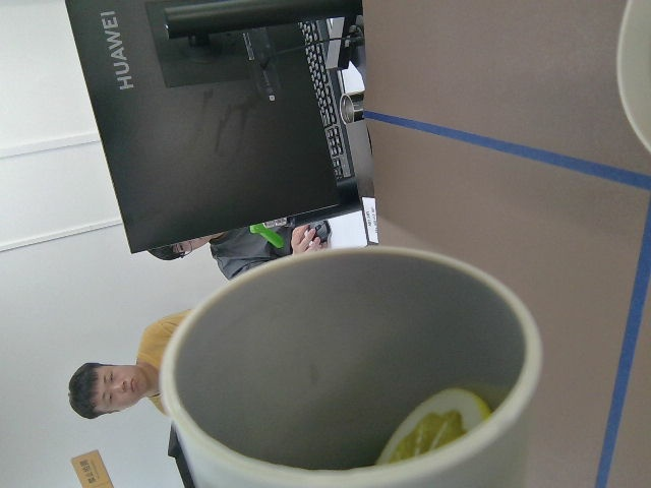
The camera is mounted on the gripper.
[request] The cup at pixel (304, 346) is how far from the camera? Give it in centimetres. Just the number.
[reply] 14.3
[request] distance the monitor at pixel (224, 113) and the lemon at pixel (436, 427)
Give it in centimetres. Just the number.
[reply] 61.9
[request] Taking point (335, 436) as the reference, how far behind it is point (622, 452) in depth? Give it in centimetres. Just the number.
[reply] 24.2
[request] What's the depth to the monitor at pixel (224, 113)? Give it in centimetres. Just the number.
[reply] 67.5
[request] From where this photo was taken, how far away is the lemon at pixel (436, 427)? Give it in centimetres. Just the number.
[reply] 13.3
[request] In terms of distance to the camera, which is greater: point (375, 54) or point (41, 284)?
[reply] point (41, 284)
